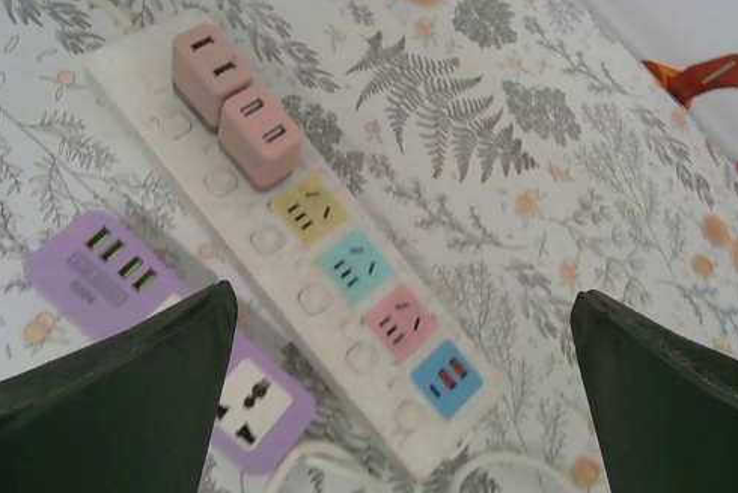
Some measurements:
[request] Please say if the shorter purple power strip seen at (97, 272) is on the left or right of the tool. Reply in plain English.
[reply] I'd say left.
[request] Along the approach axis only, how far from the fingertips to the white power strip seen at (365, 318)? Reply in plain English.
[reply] It's 3.7 inches.
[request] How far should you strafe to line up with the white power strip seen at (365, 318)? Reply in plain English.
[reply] Close to 0.9 inches left.
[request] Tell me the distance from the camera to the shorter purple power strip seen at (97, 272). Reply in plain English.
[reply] Estimated at 11.6 inches.
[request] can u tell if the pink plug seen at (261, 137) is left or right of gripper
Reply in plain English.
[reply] left
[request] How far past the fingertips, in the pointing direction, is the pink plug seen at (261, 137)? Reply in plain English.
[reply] 5.7 inches forward.
